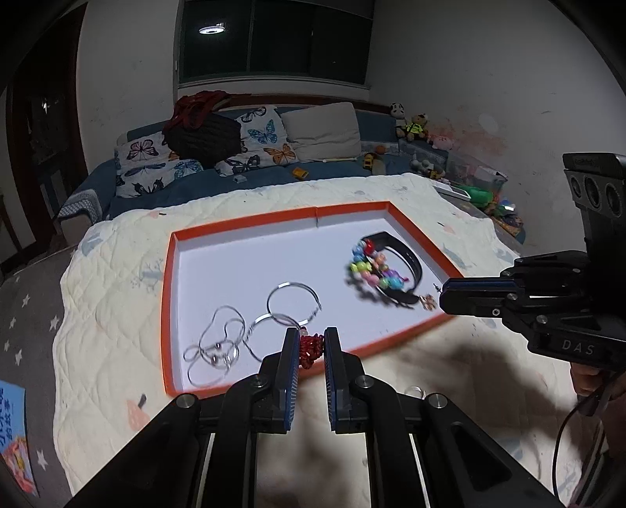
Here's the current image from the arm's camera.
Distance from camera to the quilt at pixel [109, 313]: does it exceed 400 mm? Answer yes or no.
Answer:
no
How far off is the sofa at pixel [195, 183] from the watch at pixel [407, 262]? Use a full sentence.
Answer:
The distance of the watch at pixel [407, 262] from the sofa at pixel [195, 183] is about 1237 mm.
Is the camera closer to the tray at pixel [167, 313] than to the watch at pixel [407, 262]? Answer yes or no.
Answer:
yes
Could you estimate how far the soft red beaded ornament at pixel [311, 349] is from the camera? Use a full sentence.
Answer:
From where the picture was taken, the soft red beaded ornament at pixel [311, 349] is about 118 mm away.
